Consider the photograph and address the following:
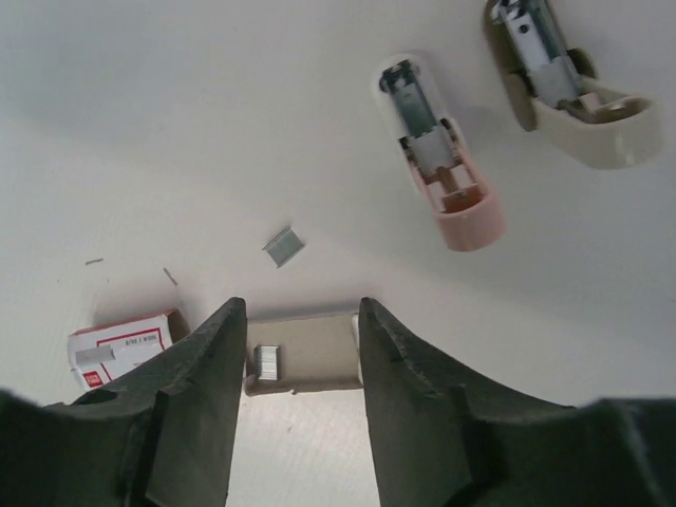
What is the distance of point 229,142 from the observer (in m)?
0.239

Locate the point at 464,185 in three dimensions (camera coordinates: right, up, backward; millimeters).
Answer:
(49, 27, -182)

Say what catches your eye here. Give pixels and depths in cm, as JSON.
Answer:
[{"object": "pink-and-white stapler", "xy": [442, 158], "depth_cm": 19.5}, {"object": "grey-brown tray", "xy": [310, 349], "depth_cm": 23.2}]

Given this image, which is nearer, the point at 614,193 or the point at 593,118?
the point at 593,118

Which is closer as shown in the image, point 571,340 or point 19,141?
point 571,340

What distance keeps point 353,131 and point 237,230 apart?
0.079 metres

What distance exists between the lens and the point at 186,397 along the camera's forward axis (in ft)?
0.238

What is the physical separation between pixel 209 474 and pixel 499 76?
0.656 feet

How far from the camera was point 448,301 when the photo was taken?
0.715ft

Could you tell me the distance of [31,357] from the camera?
0.893 feet

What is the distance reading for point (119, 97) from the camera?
25.3 centimetres

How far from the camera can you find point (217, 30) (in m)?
0.239

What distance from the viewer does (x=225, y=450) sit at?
109mm

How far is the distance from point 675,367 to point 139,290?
0.263 metres

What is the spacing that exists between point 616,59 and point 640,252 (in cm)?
8.3

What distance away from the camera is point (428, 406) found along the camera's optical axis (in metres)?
0.069

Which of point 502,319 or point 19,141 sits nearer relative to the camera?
point 502,319

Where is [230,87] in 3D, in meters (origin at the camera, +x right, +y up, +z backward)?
(-0.057, 0.089, -0.238)
